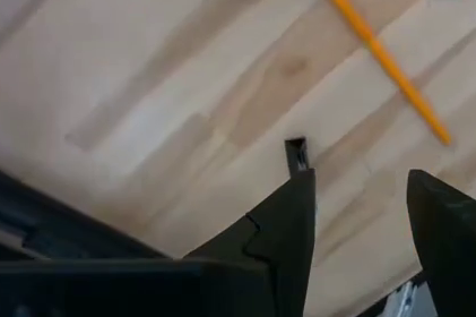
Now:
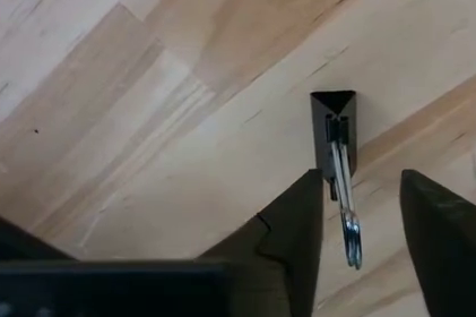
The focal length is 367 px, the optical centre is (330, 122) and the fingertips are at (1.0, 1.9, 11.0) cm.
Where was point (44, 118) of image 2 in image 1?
[152, 168]
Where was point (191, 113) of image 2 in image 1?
[226, 158]
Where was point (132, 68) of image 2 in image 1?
[198, 139]
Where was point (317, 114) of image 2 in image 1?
[289, 150]
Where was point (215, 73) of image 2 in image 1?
[239, 137]
